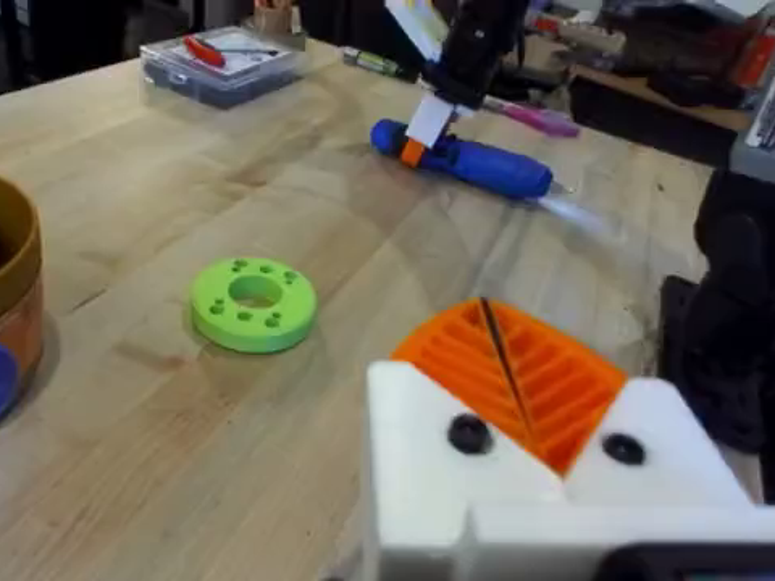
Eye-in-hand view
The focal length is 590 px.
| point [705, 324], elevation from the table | 4.8cm. |
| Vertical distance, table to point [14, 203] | 9.1cm. |
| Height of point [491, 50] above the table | 14.5cm. |
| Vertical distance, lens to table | 27.8cm. |
